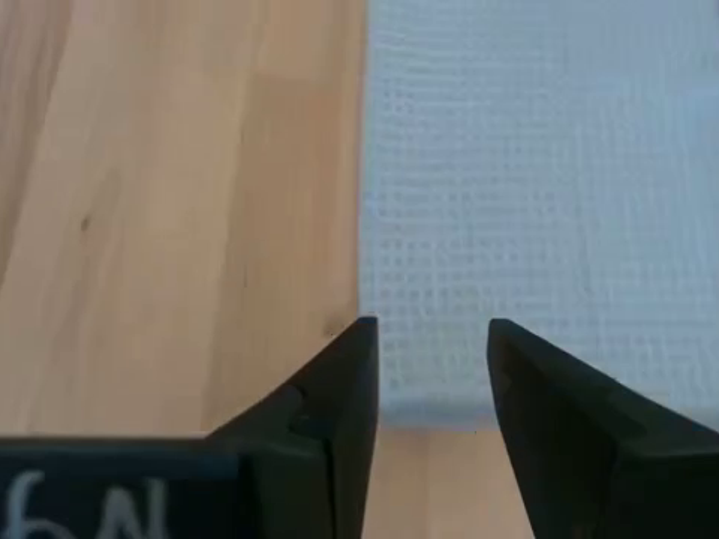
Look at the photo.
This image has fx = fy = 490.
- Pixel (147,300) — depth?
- 218 mm
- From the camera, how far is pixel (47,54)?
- 250 mm
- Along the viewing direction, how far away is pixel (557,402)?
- 70 mm
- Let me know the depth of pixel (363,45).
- 258 mm
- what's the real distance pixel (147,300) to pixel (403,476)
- 134 mm
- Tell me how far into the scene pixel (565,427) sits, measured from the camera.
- 66 mm
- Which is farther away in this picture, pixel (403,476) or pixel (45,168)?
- pixel (45,168)
